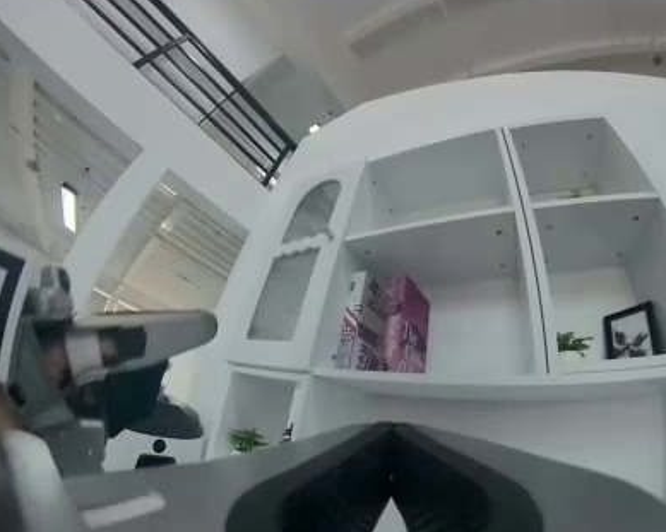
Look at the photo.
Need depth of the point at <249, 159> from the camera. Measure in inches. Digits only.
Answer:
99.1
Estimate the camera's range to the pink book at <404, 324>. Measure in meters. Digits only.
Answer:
0.529
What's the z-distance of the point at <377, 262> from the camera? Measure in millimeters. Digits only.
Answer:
674
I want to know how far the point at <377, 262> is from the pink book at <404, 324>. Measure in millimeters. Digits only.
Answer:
202
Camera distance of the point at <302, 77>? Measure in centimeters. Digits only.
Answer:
346.5
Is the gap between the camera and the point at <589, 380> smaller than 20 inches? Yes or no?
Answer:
Yes.
